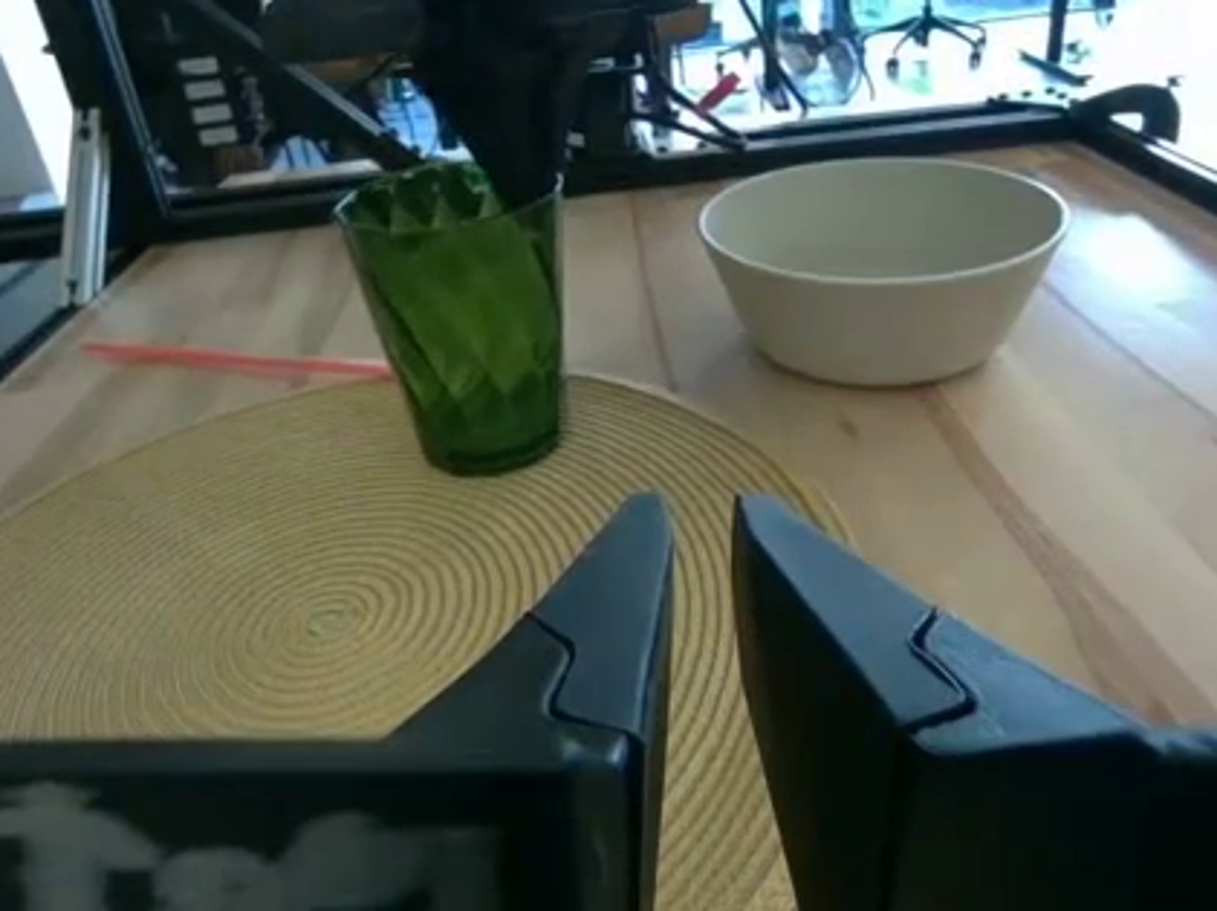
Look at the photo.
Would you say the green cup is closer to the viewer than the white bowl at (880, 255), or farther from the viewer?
Closer.
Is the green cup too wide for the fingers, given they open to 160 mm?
No.
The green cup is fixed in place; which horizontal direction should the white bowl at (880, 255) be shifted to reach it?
Left.
